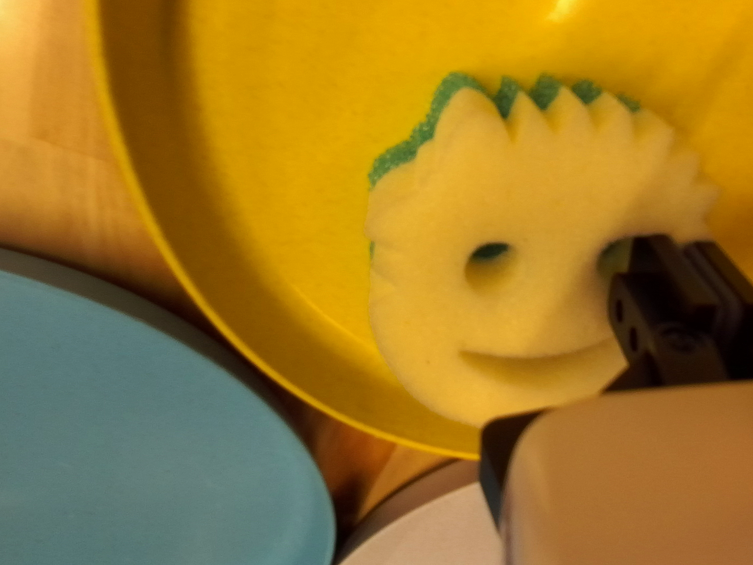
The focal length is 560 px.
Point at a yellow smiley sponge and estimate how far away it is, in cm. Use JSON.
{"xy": [538, 173], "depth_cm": 13.7}
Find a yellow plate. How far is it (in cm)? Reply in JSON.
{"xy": [266, 91], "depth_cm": 14.7}
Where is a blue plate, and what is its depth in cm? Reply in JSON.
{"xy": [130, 460], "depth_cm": 21.4}
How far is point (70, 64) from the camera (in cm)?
14.1
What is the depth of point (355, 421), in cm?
18.4
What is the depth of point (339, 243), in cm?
17.4
